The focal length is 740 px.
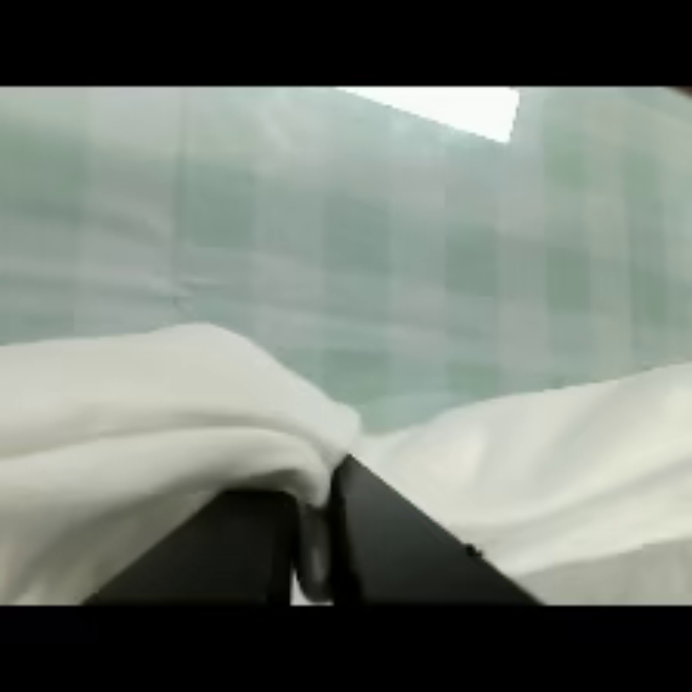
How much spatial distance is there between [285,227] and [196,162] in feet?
0.168

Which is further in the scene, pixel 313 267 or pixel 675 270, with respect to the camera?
pixel 675 270

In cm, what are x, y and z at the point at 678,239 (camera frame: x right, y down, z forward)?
(24.3, -8.1, 50.7)

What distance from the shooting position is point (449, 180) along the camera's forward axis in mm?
408

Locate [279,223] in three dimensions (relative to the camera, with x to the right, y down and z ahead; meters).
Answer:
(-0.020, -0.064, 0.352)

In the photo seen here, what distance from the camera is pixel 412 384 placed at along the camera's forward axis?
382 millimetres

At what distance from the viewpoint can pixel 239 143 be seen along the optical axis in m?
0.345

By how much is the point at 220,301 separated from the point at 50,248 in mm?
75

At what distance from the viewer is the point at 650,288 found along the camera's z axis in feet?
1.596

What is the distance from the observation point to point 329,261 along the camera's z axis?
1.196 ft

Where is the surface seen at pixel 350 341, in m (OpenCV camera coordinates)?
(0.014, -0.008, 0.365)

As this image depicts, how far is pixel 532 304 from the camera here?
432 millimetres

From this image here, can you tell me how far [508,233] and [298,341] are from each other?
6.10 inches

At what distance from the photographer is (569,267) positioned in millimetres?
450

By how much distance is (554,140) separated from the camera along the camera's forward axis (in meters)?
0.453

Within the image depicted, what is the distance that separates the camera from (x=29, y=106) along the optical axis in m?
0.299

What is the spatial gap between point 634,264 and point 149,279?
1.059ft

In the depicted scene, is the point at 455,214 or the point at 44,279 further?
the point at 455,214

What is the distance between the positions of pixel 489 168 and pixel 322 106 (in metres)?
0.111

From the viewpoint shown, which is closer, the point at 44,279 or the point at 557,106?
the point at 44,279

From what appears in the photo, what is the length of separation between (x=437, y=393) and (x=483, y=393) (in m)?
0.032
